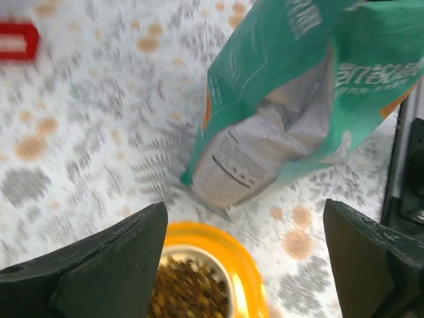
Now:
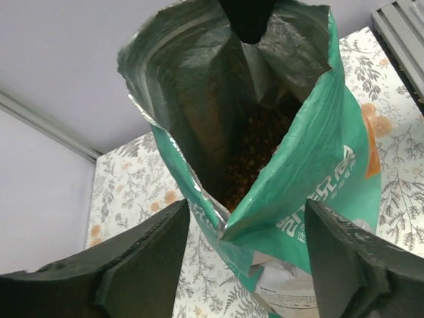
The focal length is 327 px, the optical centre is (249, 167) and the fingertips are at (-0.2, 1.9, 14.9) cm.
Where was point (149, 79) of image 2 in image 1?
out of view
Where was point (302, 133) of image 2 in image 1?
out of view
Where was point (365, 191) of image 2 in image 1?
[371, 119]
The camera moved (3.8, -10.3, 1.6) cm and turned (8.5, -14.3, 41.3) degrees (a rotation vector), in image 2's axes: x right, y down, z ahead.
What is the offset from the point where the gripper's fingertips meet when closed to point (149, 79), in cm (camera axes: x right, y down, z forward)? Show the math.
Same point in image 1: out of view, so can't triangulate
Depth ≈ 18.3 cm
Right of the camera = (x - centre x) × depth / focal length = (149 - 249) × 18.3 / 327 = -5.6 cm
Down from the camera = (y - centre y) × depth / focal length = (79 - 167) × 18.3 / 327 = -4.9 cm
Offset = (right, down, depth) - fingertips = (-5.6, -4.9, 18.3) - (-0.2, 1.9, 14.9) = (-5.4, -6.8, 3.4) cm
Between the fingers? no
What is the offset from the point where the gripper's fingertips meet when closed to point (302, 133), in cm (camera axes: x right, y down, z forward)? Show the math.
Same point in image 1: out of view, so can't triangulate
Depth ≈ 14.2 cm
Right of the camera = (x - centre x) × depth / focal length = (302 - 249) × 14.2 / 327 = 2.3 cm
Down from the camera = (y - centre y) × depth / focal length = (133 - 167) × 14.2 / 327 = -1.5 cm
Offset = (right, down, depth) - fingertips = (2.3, -1.5, 14.2) - (-0.2, 1.9, 14.9) = (2.5, -3.4, -0.7) cm
Between the fingers? no
